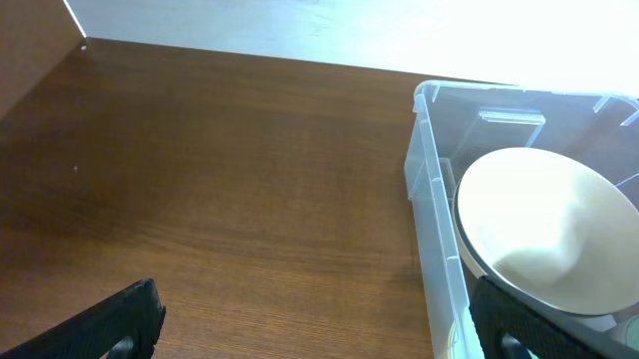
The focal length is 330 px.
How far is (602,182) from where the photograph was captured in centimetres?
38.6

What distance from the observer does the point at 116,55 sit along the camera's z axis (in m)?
0.63

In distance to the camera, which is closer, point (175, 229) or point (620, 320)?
point (620, 320)

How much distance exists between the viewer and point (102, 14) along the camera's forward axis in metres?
0.63

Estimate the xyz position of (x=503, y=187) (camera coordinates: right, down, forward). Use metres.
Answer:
(0.242, 0.011, 0.426)

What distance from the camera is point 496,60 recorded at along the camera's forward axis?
0.60 m

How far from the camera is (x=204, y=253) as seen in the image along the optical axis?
0.40m

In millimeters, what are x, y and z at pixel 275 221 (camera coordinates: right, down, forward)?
(-59, 56, 435)

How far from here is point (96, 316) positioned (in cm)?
7.0

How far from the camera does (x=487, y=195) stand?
417 millimetres

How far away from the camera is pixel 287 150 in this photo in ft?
1.67

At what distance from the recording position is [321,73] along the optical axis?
2.046 feet

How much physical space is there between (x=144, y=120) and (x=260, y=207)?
26.2cm

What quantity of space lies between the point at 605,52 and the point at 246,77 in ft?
2.08

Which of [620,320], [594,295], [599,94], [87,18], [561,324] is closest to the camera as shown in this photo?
[561,324]

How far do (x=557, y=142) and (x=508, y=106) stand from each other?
0.10 metres

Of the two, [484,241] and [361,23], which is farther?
[361,23]

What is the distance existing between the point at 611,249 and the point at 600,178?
0.09m

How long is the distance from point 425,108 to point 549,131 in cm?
20.4

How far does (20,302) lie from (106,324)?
421 millimetres

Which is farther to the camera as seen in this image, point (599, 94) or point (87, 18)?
point (87, 18)

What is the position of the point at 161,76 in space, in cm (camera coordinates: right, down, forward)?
(-29.1, -18.9, 60.0)

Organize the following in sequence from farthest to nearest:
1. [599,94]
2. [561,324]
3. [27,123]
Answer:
[27,123] → [599,94] → [561,324]
